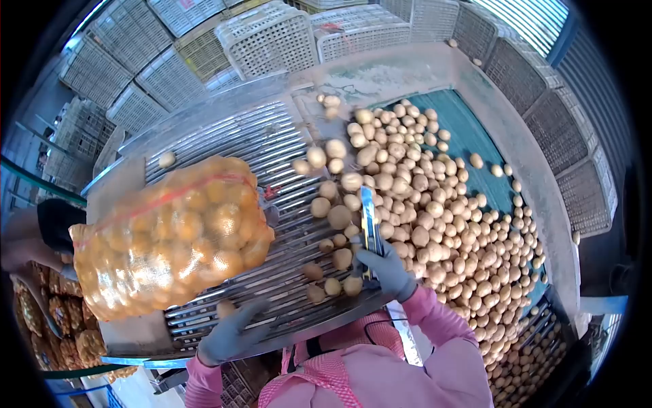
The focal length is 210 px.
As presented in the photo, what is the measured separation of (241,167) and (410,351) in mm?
693

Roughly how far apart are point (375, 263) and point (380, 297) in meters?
0.16

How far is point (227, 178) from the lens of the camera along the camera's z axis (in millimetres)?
399

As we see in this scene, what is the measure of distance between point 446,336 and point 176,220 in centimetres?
55.6

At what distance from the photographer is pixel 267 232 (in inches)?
17.24

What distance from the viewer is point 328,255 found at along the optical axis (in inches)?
21.75

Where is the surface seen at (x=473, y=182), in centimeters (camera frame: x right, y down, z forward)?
(65.8, -11.0, 71.0)

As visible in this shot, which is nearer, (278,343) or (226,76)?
(278,343)

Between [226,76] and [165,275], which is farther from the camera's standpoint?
[226,76]

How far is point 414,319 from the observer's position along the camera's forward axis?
0.33m

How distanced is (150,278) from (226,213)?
234mm

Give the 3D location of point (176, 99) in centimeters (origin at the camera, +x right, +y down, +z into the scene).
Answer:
(-86.0, -66.0, 93.2)

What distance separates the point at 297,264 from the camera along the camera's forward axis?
0.55m

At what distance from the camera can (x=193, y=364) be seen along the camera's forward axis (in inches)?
9.61

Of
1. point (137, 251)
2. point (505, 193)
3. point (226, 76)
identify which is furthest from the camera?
point (226, 76)

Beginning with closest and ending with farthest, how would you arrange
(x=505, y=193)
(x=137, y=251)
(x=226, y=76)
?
(x=137, y=251)
(x=505, y=193)
(x=226, y=76)

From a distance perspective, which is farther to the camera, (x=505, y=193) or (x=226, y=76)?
(x=226, y=76)

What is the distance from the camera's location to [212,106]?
0.61 m

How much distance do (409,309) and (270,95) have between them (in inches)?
31.20

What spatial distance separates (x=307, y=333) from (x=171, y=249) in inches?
12.80

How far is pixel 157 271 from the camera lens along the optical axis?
1.055 feet

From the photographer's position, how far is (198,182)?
386 mm

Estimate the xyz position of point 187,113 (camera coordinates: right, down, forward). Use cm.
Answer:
(-47.1, -34.2, 59.3)
